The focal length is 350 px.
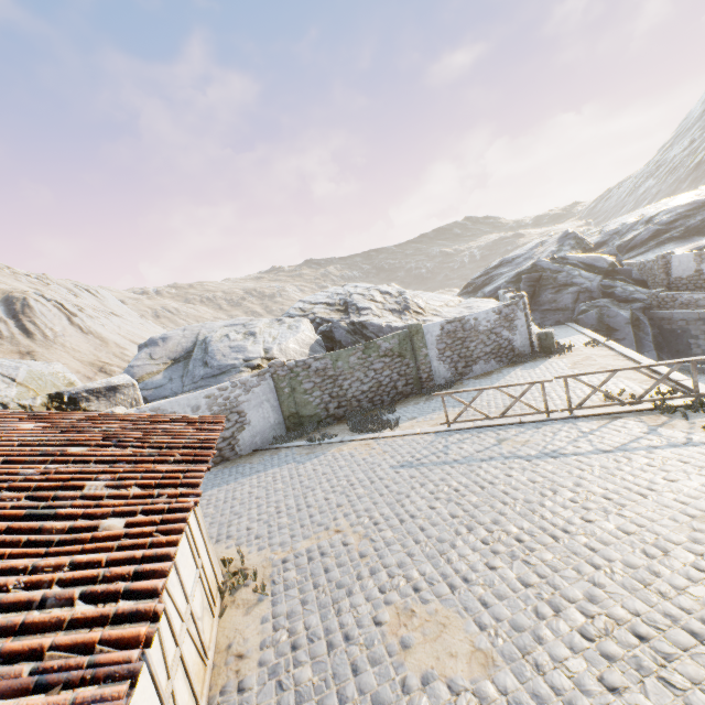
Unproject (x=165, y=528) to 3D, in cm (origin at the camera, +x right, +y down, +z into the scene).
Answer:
(-158, 149, 298)

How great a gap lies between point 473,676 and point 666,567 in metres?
3.18

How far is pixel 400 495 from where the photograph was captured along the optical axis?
27.6 ft

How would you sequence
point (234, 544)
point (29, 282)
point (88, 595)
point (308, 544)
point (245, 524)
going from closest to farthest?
point (88, 595) < point (308, 544) < point (234, 544) < point (245, 524) < point (29, 282)

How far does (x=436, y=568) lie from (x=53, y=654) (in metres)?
5.49

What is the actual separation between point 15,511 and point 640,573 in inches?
292

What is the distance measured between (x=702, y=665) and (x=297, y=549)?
20.1 ft

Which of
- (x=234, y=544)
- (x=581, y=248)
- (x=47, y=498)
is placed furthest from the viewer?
(x=581, y=248)

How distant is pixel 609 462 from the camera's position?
766 centimetres

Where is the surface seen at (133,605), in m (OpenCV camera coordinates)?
(-1.32, 1.53, 2.13)

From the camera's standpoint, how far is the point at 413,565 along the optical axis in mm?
6141

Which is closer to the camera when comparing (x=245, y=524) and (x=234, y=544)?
(x=234, y=544)

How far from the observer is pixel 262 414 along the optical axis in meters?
14.4

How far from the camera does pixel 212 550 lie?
680 cm

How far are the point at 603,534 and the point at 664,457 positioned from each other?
297 centimetres

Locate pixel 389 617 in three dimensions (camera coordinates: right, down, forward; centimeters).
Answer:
(55, 395, 526)

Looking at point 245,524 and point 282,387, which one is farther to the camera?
point 282,387

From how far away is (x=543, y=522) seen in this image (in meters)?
6.38

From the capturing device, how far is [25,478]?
3662 mm

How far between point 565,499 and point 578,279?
2169 centimetres

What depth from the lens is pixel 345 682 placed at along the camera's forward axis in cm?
450

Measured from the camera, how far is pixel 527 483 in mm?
7656

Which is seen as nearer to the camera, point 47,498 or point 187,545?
point 47,498
